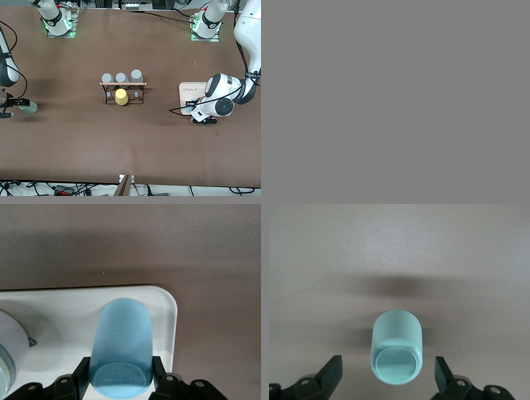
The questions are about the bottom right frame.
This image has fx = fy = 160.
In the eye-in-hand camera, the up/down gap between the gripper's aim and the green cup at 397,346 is 14 millimeters up.
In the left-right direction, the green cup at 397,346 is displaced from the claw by 7 millimeters right.
